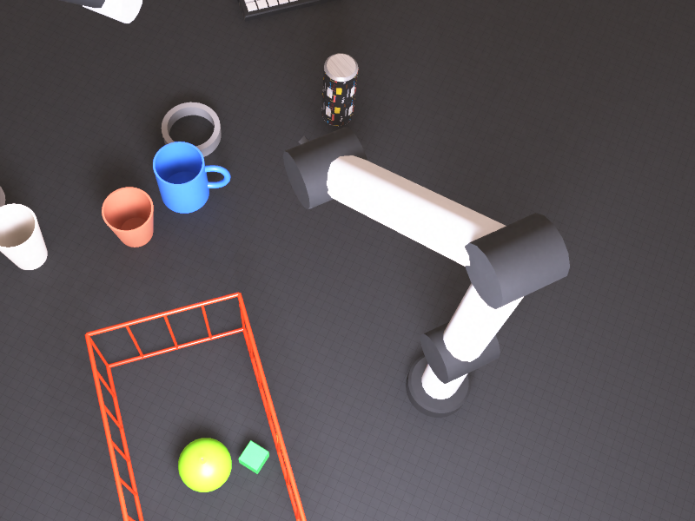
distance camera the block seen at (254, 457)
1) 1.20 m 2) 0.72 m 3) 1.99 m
1

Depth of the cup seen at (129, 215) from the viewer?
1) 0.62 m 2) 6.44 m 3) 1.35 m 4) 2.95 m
3

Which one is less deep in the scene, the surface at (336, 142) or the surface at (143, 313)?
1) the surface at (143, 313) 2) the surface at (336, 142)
2

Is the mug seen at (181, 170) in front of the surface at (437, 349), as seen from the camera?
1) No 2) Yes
1

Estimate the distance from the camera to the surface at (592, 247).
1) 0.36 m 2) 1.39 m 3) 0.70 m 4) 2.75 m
2

